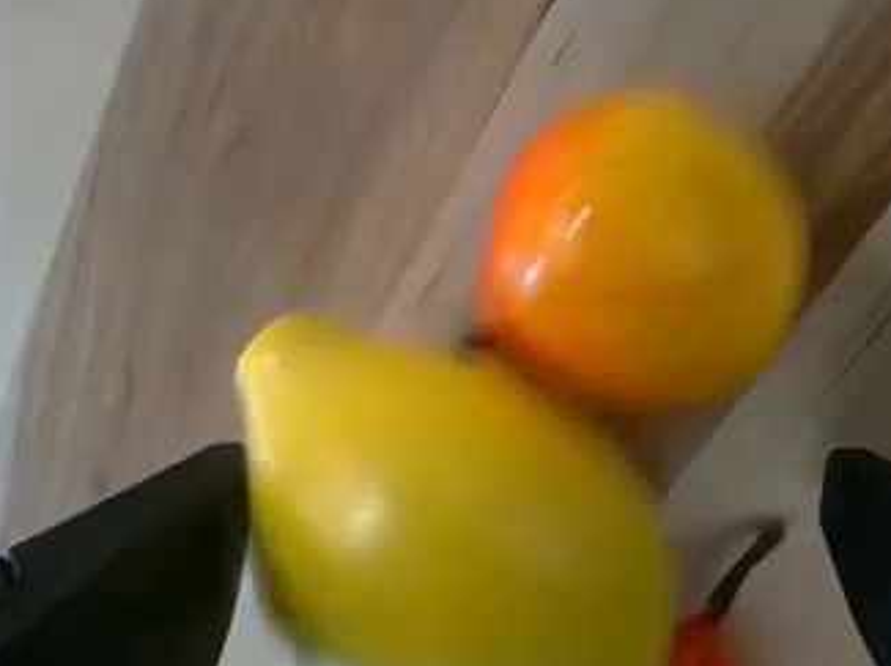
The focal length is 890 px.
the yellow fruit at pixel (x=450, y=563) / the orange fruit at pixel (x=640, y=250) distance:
0.035 meters
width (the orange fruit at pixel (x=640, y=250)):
0.033 meters
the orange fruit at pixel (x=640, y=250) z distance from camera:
0.084 meters
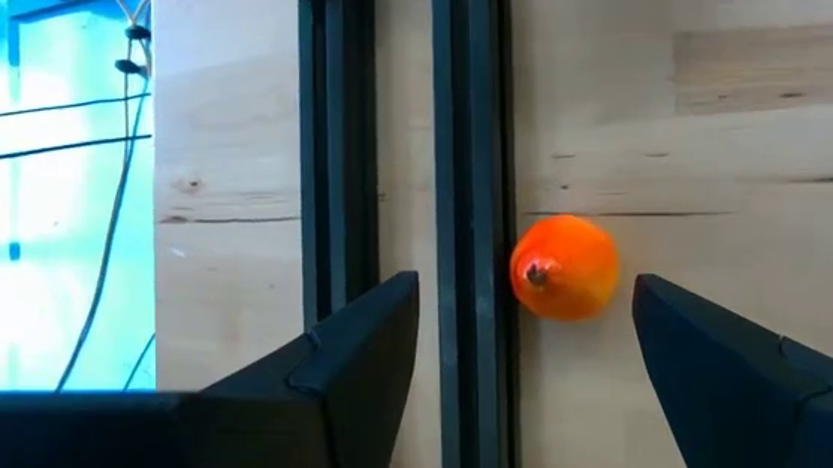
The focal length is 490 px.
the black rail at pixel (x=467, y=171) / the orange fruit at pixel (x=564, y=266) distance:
0.046 meters
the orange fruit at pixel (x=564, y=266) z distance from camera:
0.130 meters
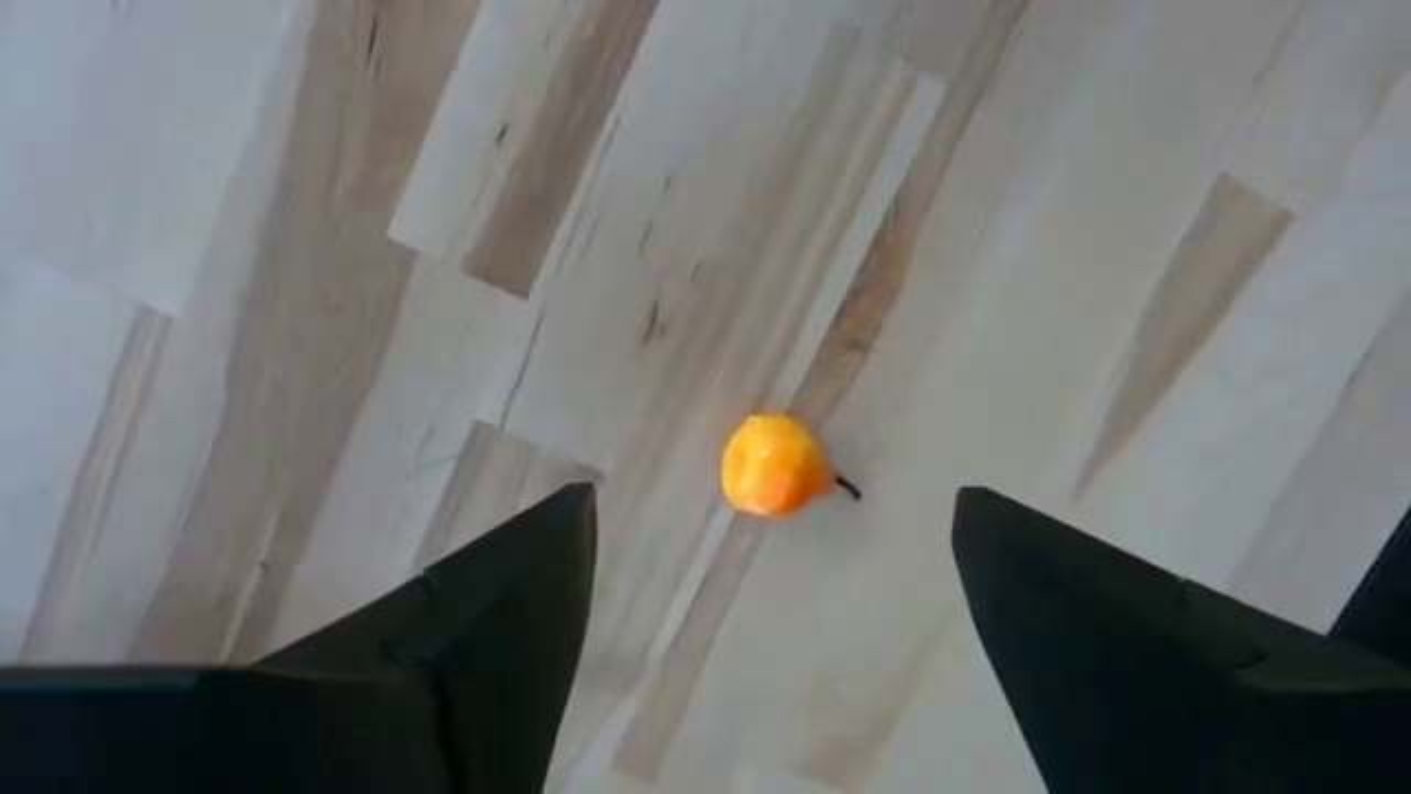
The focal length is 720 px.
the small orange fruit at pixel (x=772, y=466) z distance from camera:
0.207 meters
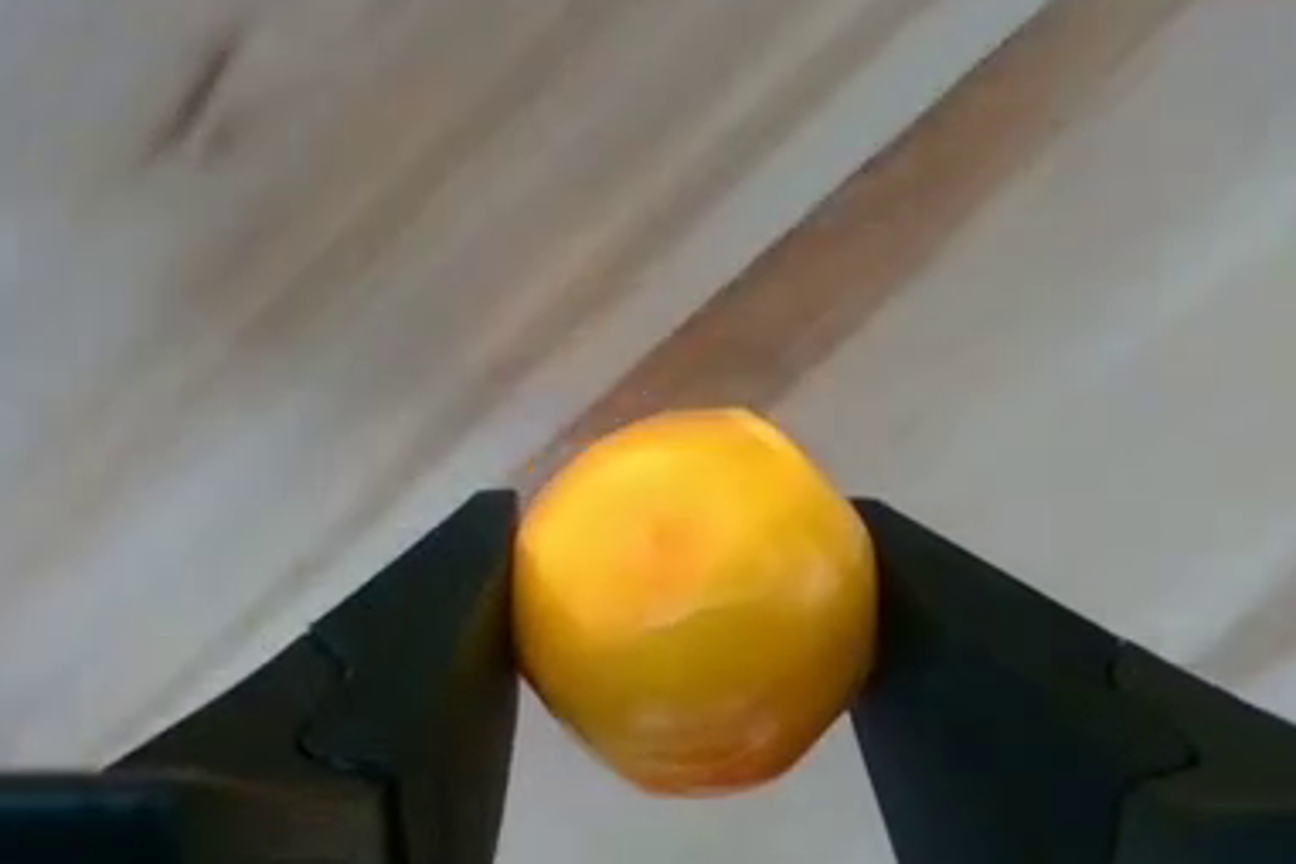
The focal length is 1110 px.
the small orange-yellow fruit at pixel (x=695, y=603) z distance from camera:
0.082 meters
